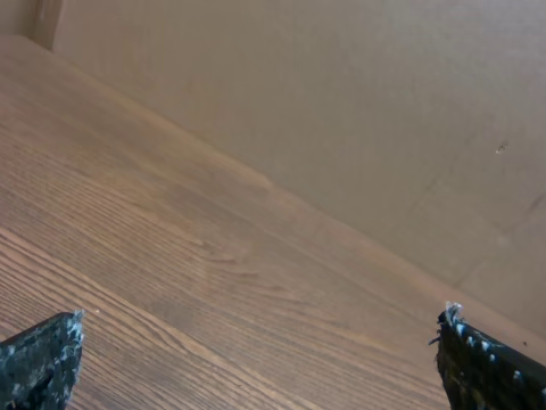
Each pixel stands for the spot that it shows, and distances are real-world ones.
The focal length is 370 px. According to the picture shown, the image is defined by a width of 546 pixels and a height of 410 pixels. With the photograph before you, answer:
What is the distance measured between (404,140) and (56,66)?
56.9 centimetres

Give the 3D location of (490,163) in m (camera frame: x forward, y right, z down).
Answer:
(0.561, 0.328, -0.063)

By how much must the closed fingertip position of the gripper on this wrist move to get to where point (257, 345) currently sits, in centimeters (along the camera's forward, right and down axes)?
(22.7, -1.0, 8.9)

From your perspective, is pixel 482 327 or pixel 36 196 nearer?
pixel 36 196

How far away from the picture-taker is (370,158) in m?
0.591

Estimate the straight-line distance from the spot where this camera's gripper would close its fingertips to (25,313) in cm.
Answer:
22.7

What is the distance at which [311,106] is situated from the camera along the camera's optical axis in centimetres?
57.7

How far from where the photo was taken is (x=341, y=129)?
1.908ft

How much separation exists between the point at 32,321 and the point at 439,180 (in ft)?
1.824

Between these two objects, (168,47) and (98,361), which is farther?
(168,47)

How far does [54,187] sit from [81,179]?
34 millimetres

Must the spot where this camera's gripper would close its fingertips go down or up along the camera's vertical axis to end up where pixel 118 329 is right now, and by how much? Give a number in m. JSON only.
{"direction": "down", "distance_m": 0.058}

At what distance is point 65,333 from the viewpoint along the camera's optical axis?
0.285 ft

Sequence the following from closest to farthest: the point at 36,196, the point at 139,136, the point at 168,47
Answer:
the point at 36,196, the point at 139,136, the point at 168,47

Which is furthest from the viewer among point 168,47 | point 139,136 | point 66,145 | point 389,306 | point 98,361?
point 168,47

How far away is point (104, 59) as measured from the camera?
24.04 inches

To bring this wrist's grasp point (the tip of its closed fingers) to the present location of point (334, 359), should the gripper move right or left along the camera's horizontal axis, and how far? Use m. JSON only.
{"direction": "right", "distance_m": 0.062}

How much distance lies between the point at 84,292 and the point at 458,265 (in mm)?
580

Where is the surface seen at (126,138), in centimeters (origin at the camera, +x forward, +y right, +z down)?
(50.9, -20.4, -9.3)

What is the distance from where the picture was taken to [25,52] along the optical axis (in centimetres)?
57.6

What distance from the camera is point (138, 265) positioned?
0.330 m

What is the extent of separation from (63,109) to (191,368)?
1.306ft

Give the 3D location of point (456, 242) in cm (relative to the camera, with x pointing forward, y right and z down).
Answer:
(61.7, 30.4, 6.1)

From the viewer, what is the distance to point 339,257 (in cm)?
52.3

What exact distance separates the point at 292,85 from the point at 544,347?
58.7 centimetres

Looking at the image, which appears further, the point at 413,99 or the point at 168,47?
the point at 168,47

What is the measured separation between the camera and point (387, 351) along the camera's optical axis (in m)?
0.402
